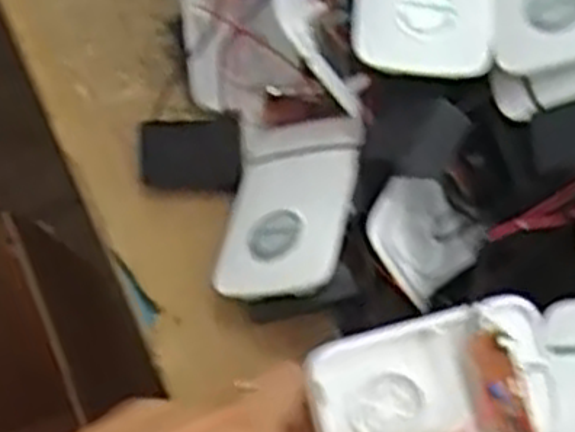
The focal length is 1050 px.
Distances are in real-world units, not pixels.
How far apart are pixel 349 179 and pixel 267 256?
50 mm

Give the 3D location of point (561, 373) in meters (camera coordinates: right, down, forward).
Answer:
(0.109, 0.063, 0.409)

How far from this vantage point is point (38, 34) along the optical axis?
0.599m

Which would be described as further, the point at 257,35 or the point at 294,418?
the point at 257,35

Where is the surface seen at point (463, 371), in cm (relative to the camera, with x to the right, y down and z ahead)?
(6.8, 6.0, 39.8)

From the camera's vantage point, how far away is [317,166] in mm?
477

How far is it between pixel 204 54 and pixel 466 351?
0.701ft

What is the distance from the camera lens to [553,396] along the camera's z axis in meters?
0.405

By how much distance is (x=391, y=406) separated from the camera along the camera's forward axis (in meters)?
0.398

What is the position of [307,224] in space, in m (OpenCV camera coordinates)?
(0.009, 0.004, 0.452)

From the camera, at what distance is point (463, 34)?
447 millimetres

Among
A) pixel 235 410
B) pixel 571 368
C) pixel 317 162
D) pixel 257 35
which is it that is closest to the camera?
pixel 235 410

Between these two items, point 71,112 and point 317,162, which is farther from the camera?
point 71,112

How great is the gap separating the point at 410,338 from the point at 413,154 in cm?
8.2

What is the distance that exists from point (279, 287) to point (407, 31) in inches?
4.74

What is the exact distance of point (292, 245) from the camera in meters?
0.451

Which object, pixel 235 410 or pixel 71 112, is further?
pixel 71 112

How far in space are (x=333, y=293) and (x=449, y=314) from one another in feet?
0.237

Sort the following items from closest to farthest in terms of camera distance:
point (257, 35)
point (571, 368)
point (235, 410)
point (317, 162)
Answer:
point (235, 410)
point (571, 368)
point (317, 162)
point (257, 35)

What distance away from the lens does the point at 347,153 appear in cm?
47.4

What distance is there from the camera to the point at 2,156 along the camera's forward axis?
1.643m

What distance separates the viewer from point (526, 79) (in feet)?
1.439

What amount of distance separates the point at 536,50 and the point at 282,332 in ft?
0.542
